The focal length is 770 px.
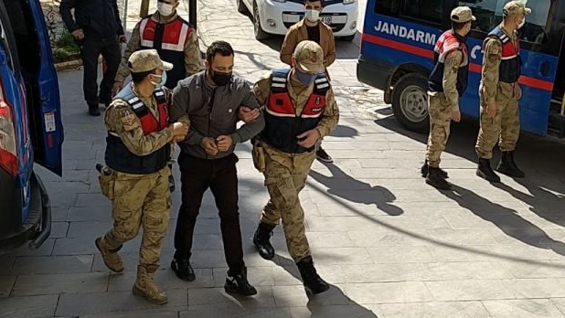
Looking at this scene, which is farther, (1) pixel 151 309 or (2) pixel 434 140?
(2) pixel 434 140

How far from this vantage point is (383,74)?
9.11 meters

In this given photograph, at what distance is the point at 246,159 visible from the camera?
7.95 meters

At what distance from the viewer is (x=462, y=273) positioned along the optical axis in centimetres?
577

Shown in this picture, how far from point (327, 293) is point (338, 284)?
0.52 ft

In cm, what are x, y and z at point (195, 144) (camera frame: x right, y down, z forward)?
(-55, -9, 501)

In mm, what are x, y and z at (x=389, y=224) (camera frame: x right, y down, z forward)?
(919, 558, 6581)

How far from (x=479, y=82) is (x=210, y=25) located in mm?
7486

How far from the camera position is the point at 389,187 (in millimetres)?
7363

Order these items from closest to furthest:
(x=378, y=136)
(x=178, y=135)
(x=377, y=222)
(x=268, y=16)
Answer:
(x=178, y=135) < (x=377, y=222) < (x=378, y=136) < (x=268, y=16)

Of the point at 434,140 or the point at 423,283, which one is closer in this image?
the point at 423,283

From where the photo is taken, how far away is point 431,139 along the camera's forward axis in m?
7.34

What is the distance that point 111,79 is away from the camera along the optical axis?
8.94 m

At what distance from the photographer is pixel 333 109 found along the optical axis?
5.32 meters

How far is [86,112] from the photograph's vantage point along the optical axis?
29.8 ft

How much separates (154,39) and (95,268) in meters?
2.10

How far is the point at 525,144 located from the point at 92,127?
4.85 metres

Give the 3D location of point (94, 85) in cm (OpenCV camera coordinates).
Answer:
(-208, -83, 886)

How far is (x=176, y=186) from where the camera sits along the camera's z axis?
7270mm

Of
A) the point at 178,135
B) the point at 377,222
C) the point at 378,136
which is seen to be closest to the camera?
the point at 178,135

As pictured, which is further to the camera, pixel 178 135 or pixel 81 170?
pixel 81 170

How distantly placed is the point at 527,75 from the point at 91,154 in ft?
14.5

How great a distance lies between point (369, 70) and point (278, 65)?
110 inches
